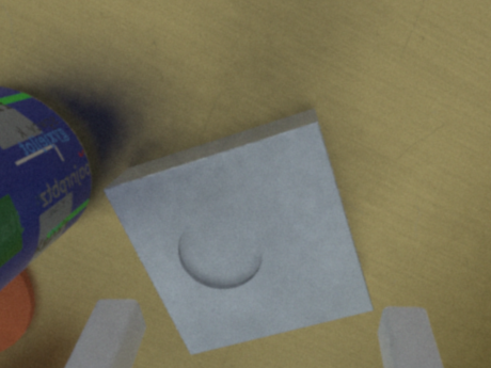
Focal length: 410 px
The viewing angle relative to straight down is 22°.
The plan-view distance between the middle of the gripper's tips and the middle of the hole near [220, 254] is 2 cm.
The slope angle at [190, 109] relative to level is 0°.
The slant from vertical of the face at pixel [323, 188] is 90°.
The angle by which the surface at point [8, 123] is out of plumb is 0°.
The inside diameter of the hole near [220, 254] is 4 cm.
